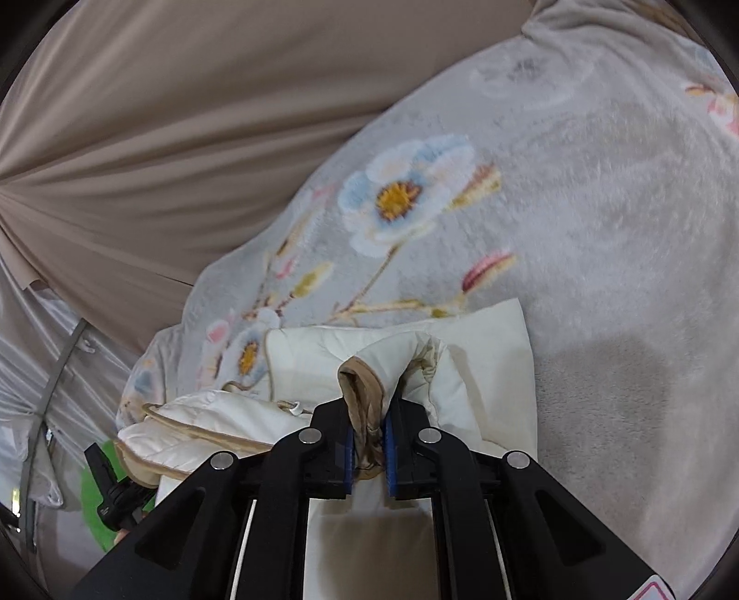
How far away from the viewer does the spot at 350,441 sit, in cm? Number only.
7.8
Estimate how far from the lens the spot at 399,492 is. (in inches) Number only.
2.6
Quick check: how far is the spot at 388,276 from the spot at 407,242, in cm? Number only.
3.8
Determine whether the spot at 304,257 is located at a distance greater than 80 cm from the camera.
no
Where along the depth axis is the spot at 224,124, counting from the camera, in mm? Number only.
340
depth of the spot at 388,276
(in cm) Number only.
26.7
